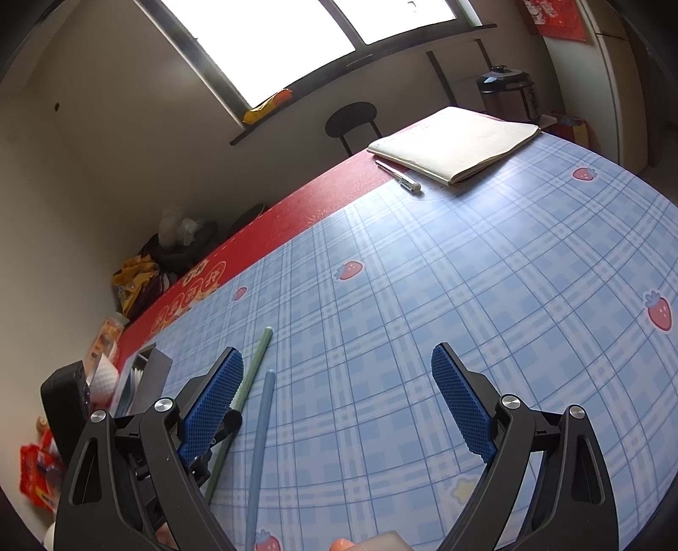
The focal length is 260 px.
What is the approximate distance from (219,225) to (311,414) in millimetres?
1301

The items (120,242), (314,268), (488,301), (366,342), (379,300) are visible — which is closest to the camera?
(488,301)

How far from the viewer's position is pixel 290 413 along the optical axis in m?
0.177

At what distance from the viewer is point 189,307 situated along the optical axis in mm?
450

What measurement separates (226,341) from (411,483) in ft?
0.842

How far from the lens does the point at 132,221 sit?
1.151m

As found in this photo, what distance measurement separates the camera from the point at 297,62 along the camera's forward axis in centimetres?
93.8

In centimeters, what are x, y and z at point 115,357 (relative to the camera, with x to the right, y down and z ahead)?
(-67.5, 23.3, 56.8)

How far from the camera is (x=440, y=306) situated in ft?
0.561

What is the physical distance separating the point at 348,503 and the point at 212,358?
0.236 m

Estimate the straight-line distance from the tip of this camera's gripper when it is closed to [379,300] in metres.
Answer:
0.088

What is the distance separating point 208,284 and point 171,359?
16.7cm

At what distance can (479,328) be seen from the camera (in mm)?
143

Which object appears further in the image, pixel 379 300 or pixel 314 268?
pixel 314 268

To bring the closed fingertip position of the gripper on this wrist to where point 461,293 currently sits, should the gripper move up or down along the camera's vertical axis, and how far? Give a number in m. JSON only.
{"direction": "up", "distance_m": 0.028}

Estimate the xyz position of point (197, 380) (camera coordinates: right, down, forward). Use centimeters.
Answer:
(-5.1, 3.7, 8.4)

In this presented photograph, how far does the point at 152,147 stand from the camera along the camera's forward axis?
95.1 cm

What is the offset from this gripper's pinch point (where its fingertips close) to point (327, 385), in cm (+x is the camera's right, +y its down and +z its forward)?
(-0.6, 3.8, 5.0)

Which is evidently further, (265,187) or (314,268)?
(265,187)

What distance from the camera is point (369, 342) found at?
0.185m

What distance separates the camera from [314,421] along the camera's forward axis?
16.4 cm

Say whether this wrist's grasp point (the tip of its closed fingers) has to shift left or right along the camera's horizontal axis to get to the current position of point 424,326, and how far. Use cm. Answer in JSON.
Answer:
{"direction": "right", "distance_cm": 6.0}

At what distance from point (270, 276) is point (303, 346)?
0.145 metres

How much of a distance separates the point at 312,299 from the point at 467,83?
55.49 inches

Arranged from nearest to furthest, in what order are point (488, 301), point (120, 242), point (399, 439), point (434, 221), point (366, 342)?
1. point (399, 439)
2. point (488, 301)
3. point (366, 342)
4. point (434, 221)
5. point (120, 242)

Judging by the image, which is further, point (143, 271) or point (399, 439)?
point (143, 271)

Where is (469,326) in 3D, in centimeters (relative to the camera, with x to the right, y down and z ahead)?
(8.5, 2.8, 14.9)
